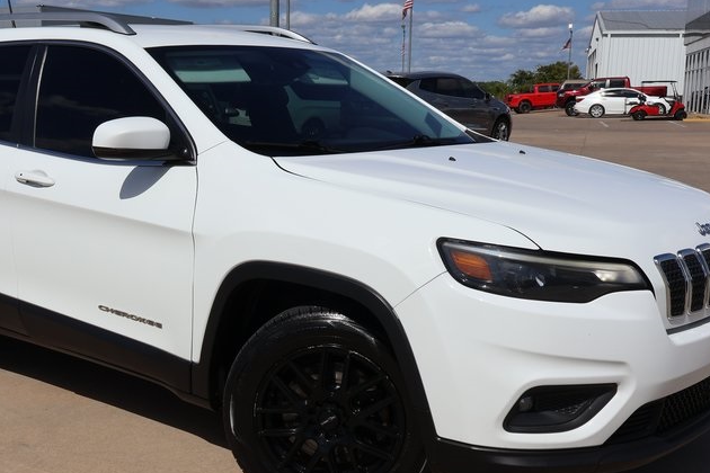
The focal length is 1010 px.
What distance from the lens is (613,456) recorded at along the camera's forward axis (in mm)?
3224

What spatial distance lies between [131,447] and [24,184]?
4.04 feet

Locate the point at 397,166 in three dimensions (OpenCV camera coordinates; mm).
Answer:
(154, -259, 3763)

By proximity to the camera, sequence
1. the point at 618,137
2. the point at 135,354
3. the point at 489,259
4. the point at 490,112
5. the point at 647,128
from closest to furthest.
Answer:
the point at 489,259, the point at 135,354, the point at 490,112, the point at 618,137, the point at 647,128

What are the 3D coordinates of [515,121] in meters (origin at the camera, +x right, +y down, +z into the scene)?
(6.75, -4.86, 43.51)

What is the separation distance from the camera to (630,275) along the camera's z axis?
318 cm

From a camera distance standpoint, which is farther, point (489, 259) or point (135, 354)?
point (135, 354)

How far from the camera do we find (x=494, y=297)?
3084 mm

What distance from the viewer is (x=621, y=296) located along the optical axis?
10.3ft

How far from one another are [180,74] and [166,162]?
0.43m

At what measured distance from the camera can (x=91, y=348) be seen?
164 inches

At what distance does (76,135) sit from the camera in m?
4.25

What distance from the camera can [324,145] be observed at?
4.05 metres

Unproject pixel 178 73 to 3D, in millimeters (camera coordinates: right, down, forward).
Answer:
(-714, -659, 4082)

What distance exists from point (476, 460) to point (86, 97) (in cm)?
230

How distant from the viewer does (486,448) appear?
10.4 feet

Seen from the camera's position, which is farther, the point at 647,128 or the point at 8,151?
the point at 647,128

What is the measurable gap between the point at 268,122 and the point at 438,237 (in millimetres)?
1160

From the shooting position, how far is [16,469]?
3926 millimetres

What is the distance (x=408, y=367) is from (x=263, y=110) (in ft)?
4.59

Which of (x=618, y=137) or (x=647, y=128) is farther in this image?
(x=647, y=128)

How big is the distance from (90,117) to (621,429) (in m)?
2.47

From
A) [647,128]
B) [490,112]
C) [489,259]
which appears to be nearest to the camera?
[489,259]
